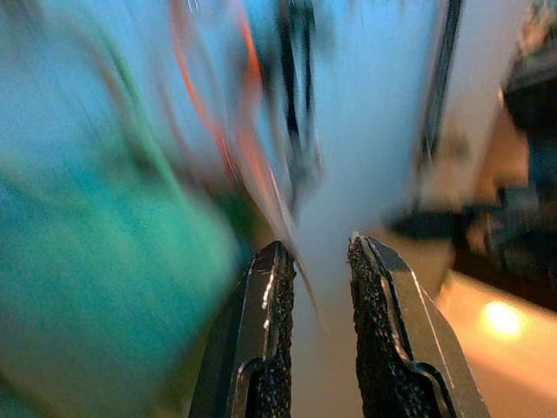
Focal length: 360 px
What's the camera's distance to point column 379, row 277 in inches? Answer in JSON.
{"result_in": 3.3}
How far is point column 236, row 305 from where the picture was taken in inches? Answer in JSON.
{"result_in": 3.1}
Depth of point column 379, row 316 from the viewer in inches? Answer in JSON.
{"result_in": 3.1}
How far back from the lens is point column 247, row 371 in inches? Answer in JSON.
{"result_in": 2.6}
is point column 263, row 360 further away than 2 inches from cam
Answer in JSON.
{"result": true}
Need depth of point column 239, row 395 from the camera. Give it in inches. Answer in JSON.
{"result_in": 2.4}
